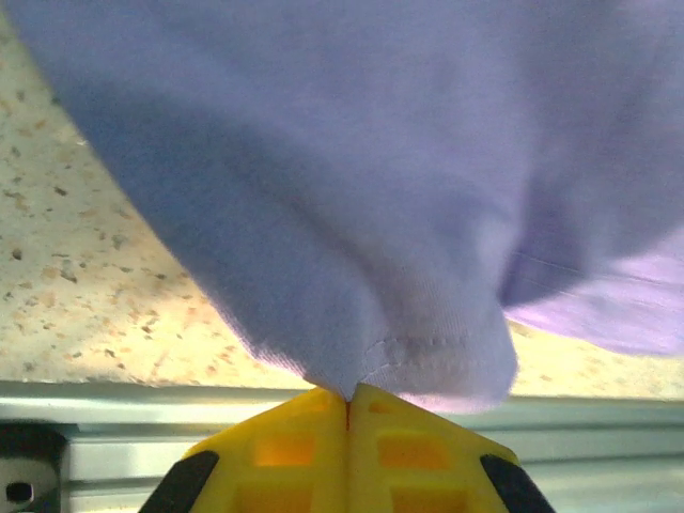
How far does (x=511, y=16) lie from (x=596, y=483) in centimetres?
27.3

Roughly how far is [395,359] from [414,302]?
2.1cm

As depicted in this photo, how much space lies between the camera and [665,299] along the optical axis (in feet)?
0.465

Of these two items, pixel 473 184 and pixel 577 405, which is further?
pixel 577 405

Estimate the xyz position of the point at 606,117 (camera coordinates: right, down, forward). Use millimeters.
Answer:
(67, -35, 105)

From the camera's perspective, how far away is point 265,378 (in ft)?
0.433

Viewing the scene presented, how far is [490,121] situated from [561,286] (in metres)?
0.061

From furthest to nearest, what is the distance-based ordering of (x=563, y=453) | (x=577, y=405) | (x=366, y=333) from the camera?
(x=563, y=453), (x=577, y=405), (x=366, y=333)

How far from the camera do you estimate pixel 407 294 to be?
0.374 feet

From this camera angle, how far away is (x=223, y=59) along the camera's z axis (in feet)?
0.264

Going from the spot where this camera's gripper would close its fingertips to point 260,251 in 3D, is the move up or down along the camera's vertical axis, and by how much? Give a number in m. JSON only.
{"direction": "up", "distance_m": 0.035}

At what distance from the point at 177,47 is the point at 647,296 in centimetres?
15.7

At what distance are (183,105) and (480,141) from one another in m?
0.069

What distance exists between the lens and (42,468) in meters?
0.123

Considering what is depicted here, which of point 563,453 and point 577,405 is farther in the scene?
point 563,453

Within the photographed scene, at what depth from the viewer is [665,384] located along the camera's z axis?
19.9 cm

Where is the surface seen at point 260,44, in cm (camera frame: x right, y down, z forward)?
(-1.6, -4.1, 8.1)

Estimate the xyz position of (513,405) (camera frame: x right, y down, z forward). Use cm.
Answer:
(7.4, 6.4, 17.7)

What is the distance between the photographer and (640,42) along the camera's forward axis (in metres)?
0.094

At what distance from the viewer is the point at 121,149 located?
8.4cm

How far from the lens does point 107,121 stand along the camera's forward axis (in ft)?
0.265

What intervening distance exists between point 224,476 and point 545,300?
0.111 meters

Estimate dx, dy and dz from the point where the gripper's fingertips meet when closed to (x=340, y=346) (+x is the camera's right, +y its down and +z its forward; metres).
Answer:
(-0.002, -0.010, 0.017)

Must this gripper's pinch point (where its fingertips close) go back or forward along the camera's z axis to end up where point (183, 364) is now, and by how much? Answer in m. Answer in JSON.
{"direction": "forward", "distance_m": 0.027}

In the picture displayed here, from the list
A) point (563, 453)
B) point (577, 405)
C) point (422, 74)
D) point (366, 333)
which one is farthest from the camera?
point (563, 453)

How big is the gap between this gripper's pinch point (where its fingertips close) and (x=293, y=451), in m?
0.023

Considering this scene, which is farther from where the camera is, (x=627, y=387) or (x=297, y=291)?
(x=627, y=387)
